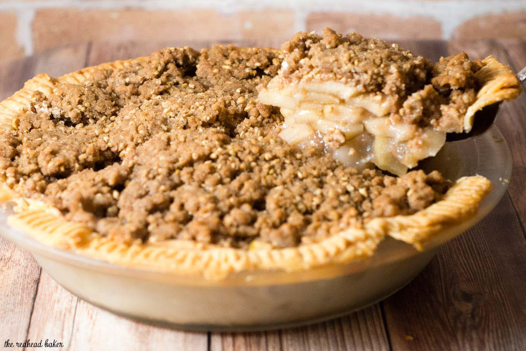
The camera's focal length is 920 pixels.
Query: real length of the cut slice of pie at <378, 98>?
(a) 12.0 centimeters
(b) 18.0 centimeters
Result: a
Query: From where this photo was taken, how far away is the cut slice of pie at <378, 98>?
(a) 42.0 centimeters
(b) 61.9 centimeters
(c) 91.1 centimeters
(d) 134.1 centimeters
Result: a
